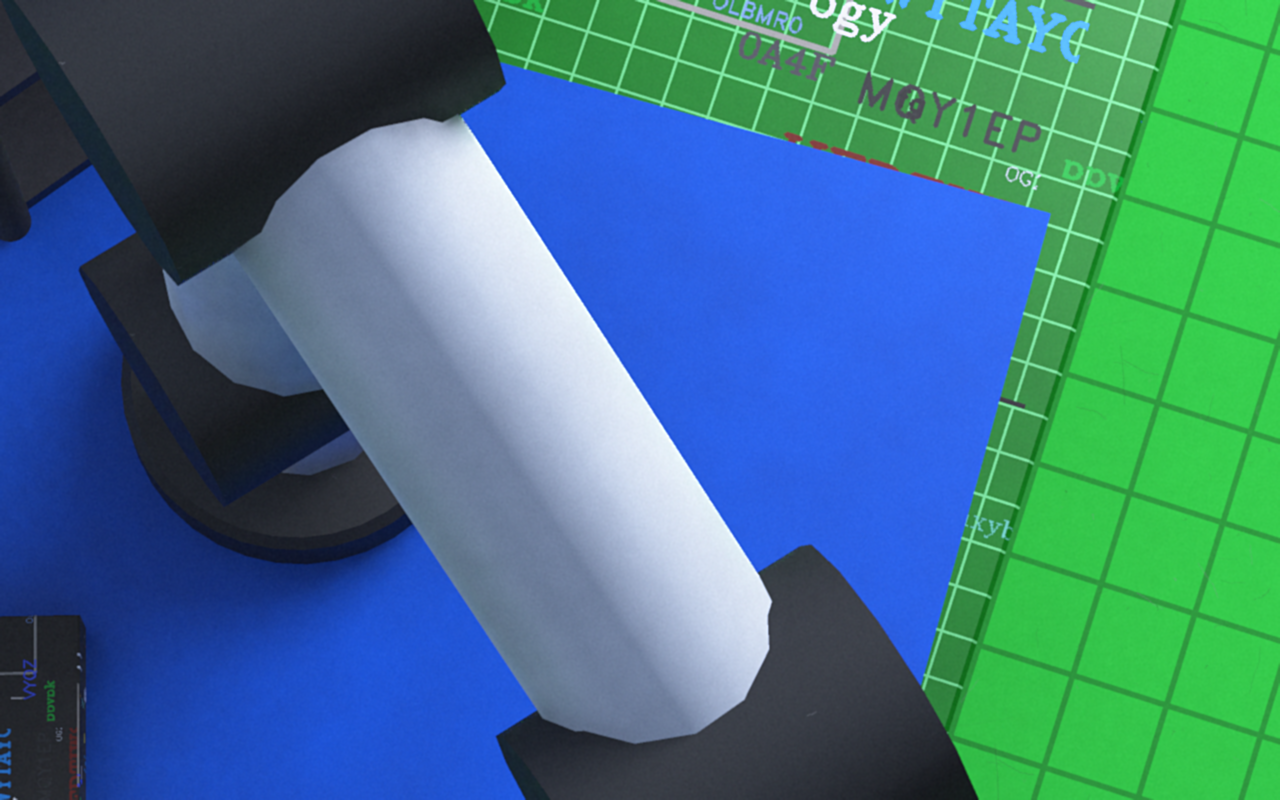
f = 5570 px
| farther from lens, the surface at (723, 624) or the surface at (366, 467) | The surface at (366, 467) |
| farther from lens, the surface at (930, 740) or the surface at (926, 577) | The surface at (926, 577) |
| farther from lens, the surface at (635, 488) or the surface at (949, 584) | The surface at (949, 584) |
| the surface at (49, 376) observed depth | 214 centimetres |
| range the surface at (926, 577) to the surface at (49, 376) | 34 centimetres |
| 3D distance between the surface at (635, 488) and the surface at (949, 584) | 50 centimetres |
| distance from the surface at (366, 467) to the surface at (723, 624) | 47 centimetres |
